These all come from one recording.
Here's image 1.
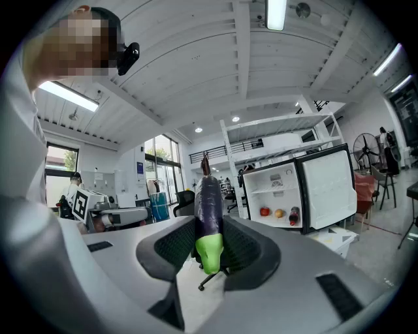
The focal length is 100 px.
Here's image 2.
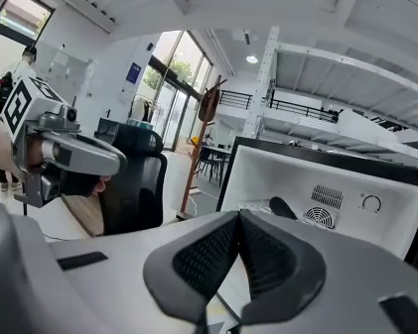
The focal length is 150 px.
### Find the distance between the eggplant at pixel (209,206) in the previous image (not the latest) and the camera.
0.1 m

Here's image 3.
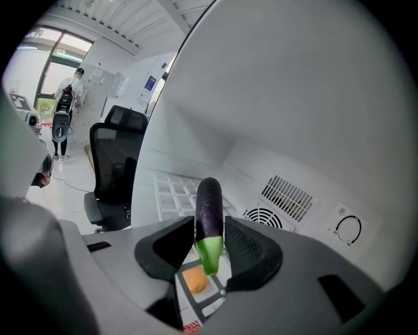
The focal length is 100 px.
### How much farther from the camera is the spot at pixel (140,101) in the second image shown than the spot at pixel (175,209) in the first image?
2.5 m

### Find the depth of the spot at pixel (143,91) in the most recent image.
2.3 m

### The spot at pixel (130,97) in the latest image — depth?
2.0 m

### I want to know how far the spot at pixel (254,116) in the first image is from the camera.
4.9 m

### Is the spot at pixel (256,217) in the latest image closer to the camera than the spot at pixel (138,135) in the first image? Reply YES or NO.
YES

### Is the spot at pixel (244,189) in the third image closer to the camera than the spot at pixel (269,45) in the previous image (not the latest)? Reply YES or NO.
YES

